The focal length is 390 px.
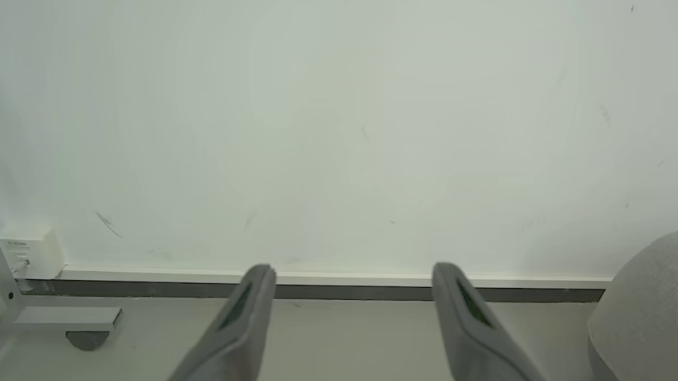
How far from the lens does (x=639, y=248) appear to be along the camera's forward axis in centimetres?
83.4

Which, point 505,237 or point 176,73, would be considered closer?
point 176,73

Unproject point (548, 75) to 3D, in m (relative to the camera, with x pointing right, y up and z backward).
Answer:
(0.350, 0.191, -0.672)

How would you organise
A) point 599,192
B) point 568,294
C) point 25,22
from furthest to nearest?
1. point 568,294
2. point 599,192
3. point 25,22

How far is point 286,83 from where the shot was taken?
2.145ft

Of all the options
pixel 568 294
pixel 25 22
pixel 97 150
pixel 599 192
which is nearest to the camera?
pixel 25 22

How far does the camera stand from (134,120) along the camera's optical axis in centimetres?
66.3

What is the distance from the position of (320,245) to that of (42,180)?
0.515m

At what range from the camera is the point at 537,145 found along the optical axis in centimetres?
72.2

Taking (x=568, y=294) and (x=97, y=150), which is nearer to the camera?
(x=97, y=150)

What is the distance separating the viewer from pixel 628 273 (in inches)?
22.81

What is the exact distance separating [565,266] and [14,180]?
1.112 metres

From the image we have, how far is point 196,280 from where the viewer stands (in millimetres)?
782

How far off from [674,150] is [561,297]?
37.5 centimetres

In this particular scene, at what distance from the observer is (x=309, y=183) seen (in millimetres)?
726

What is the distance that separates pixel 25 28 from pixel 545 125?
84.9 cm

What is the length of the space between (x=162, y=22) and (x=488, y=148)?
56.9 cm

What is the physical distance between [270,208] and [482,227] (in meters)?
0.426

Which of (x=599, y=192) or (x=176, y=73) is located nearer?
(x=176, y=73)

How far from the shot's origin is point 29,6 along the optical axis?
0.589 metres

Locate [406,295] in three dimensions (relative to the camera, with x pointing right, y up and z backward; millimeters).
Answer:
(150, -233, -842)

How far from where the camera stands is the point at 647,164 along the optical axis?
74.8 cm

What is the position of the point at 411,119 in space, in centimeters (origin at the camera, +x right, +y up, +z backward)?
(12.4, 12.0, -68.9)
